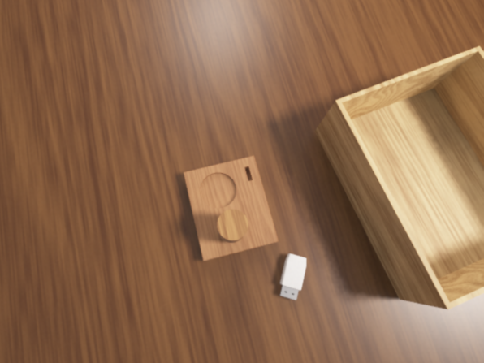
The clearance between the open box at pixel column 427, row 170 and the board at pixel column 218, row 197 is 7cm.
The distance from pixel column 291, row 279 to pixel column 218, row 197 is 10cm.
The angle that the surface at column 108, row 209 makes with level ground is 0°.
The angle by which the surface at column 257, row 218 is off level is 0°.
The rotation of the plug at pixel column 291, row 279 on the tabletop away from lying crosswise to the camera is 75°.
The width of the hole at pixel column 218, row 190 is 3cm.
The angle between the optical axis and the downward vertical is 14°.
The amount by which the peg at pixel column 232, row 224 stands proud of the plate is 4cm.
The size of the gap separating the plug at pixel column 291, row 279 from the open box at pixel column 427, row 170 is 6cm.
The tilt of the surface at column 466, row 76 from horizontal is 90°.
